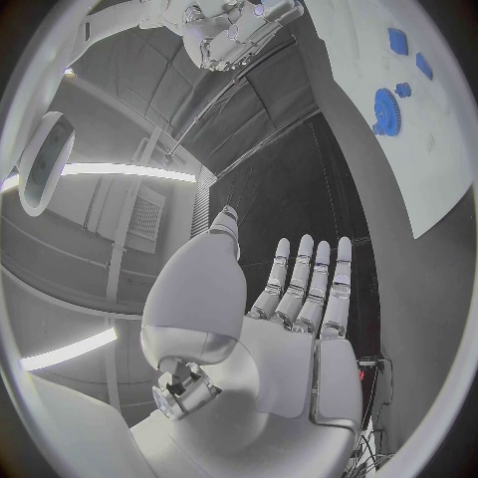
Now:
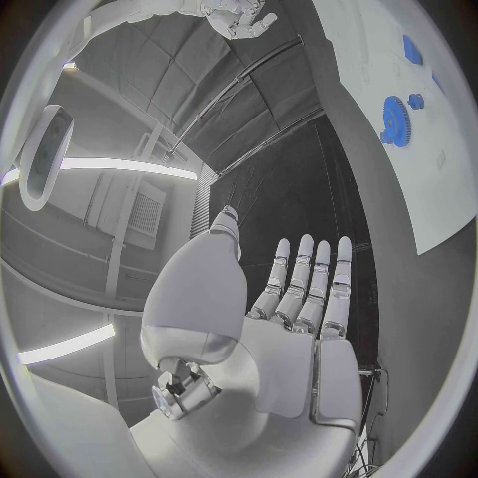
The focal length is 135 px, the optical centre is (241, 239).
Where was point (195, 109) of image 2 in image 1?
[193, 111]
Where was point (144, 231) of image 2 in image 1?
[144, 235]
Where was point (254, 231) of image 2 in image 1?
[254, 230]
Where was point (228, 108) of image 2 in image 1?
[225, 109]
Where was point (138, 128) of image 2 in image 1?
[137, 133]
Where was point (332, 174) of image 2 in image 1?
[329, 171]
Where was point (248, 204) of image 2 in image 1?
[247, 204]
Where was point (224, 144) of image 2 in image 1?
[222, 146]
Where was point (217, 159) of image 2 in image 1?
[215, 161]
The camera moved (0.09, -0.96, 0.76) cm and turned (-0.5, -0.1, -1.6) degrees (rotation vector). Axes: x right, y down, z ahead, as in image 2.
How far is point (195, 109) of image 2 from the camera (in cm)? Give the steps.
Match in image 1: (193, 111)
Lens distortion: too large to triangulate
Depth ≈ 89.9 cm
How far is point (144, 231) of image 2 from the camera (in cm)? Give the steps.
Match in image 1: (144, 235)
Lens distortion: too large to triangulate
Depth ≈ 172.7 cm
